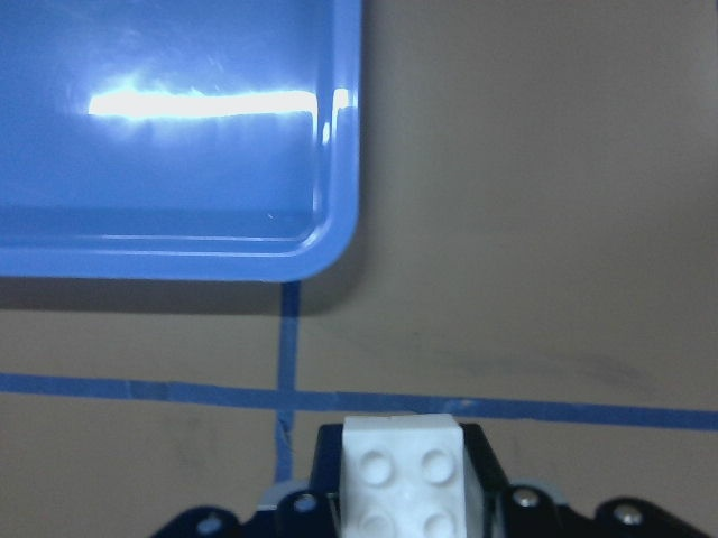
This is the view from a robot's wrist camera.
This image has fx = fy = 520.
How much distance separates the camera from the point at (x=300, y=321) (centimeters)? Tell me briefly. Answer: 27.7 cm from the camera.
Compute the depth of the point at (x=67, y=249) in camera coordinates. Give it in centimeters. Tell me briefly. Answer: Roughly 25.7 cm.
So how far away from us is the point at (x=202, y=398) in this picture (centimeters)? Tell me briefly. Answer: Somewhere near 27.4 cm.
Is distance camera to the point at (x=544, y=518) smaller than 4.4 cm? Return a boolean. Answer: False
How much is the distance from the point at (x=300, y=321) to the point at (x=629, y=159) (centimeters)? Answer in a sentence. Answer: It's about 19.8 cm.
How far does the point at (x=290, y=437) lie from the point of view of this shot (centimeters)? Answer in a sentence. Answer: I'd say 27.0 cm.
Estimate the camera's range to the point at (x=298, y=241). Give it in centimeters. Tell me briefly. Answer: 27.4 cm or so.
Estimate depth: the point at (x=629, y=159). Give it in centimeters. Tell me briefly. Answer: Roughly 28.2 cm.
